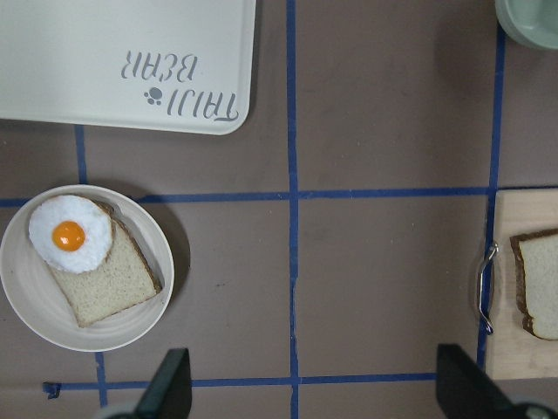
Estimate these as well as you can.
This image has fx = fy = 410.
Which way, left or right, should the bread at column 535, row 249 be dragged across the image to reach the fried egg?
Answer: left
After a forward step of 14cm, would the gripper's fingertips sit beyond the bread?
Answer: No
